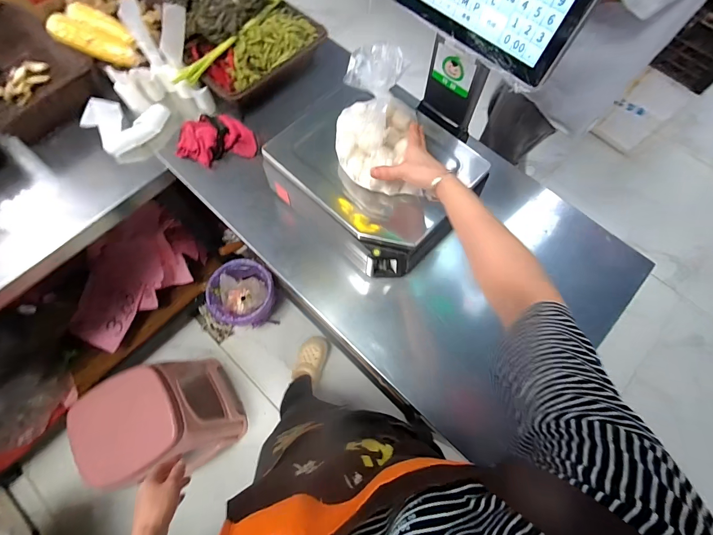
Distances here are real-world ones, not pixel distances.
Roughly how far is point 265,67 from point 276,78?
34 millimetres

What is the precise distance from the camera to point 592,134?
1914 millimetres

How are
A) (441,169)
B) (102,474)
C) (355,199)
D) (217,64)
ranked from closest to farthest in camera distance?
(441,169)
(355,199)
(217,64)
(102,474)

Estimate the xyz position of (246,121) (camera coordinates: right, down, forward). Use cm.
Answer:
(-29.6, -39.3, 91.5)

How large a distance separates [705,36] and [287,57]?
1.60 m

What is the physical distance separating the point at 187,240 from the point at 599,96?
133.8cm

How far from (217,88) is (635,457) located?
3.301 feet

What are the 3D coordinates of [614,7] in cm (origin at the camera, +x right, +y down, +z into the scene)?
(48.2, -48.5, 63.3)

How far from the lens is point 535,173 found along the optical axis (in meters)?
1.79

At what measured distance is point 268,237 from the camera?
30.53 inches

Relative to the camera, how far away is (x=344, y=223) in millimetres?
633

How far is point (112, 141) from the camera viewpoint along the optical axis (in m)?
0.83

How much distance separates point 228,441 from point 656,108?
7.900 ft

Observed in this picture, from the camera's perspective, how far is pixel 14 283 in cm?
79.9

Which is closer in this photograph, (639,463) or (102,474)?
(639,463)

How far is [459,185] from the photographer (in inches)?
18.77

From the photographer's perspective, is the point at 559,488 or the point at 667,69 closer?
the point at 559,488

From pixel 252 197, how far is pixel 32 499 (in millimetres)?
1527

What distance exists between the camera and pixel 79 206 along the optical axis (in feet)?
2.73

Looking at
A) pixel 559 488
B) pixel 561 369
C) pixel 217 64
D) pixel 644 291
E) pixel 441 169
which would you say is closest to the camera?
pixel 559 488

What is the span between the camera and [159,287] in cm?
127.3

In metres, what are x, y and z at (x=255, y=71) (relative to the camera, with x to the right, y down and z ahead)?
(-0.264, -0.513, 0.884)

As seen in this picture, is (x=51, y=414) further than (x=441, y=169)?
Yes
